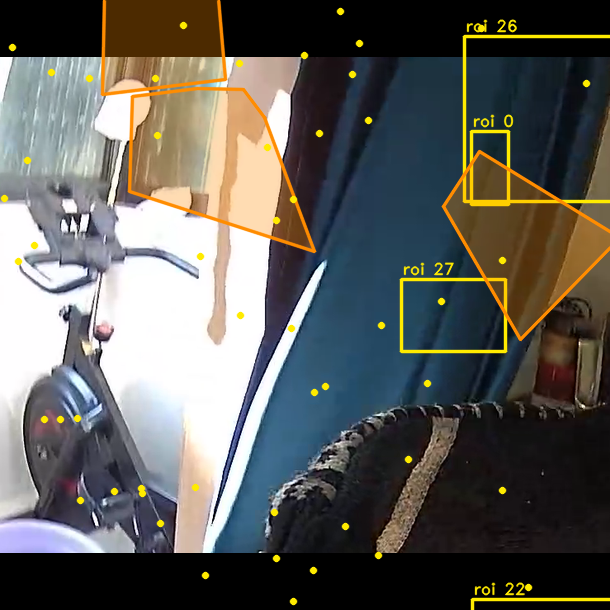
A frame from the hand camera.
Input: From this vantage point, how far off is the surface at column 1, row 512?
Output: roughly 1.80 m
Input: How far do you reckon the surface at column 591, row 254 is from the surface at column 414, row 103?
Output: roughly 0.72 m
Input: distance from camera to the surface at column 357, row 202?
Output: roughly 0.51 m
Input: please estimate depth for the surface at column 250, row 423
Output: roughly 0.59 m
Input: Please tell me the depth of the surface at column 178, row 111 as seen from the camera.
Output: roughly 2.12 m
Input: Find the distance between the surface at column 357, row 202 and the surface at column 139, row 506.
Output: roughly 1.09 m
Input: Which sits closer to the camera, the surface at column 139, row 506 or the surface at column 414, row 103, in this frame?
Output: the surface at column 414, row 103
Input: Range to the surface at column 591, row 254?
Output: roughly 1.06 m
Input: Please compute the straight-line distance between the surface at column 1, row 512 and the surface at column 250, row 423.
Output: roughly 1.64 m
